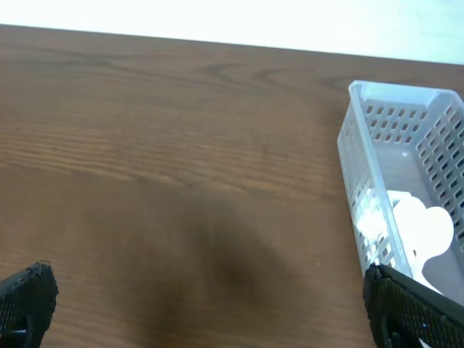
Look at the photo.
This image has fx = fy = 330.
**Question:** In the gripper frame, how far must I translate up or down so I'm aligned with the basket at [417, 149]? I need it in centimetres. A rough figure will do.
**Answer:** 10 cm down

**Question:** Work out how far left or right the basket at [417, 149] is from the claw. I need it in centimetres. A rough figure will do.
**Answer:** 28 cm to the right

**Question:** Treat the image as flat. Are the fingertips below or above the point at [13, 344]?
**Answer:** above

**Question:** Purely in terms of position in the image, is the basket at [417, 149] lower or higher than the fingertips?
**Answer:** higher

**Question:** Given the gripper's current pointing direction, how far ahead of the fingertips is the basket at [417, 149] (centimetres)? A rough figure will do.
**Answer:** 33 cm

